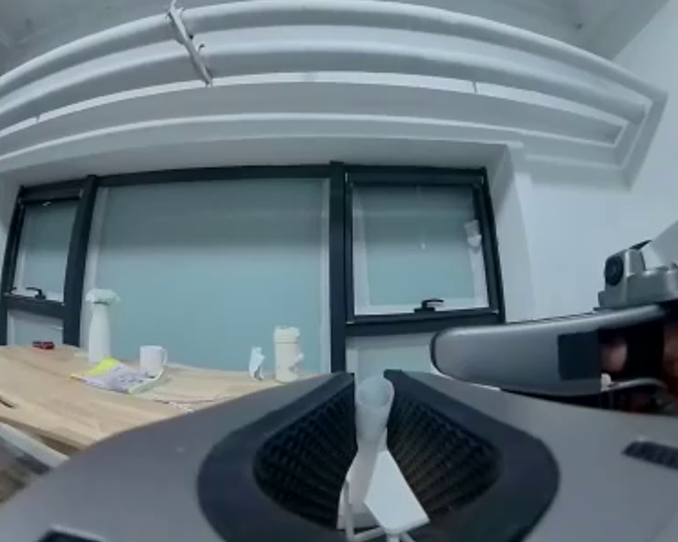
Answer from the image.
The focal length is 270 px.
lens-to-cups at <153, 361> distance - 87.7 centimetres
the point at <179, 26> z-depth - 67.6 centimetres
more remote of the point at <535, 171> and the point at <411, 55> - the point at <535, 171>
camera-to-point at <346, 215> distance - 139.2 centimetres
sensor-to-point at <478, 46> distance - 87.1 centimetres
camera range to the point at <566, 275> - 113.2 centimetres
